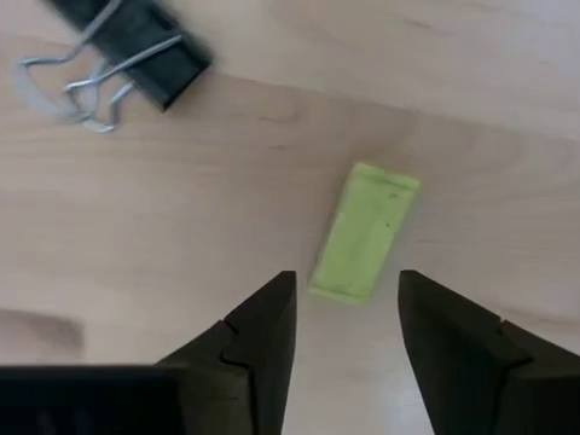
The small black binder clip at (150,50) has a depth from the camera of 100 millimetres.
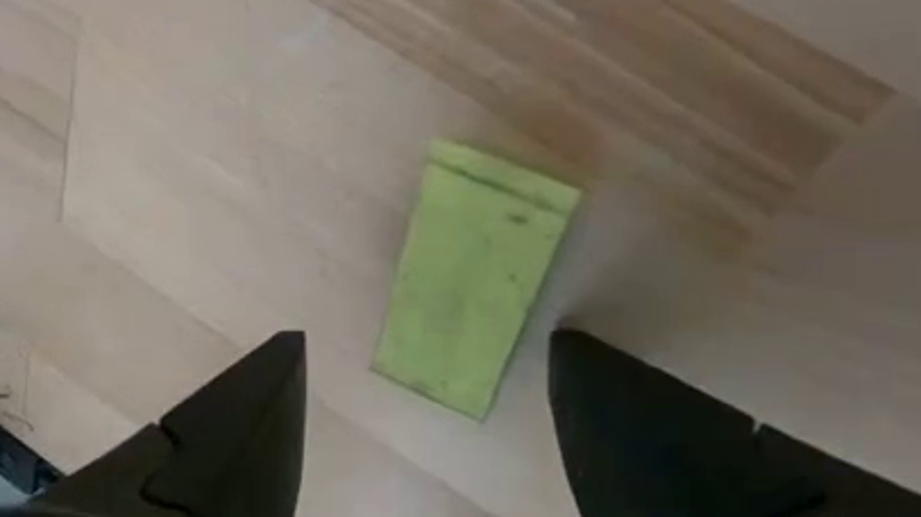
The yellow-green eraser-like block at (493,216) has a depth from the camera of 102 millimetres.
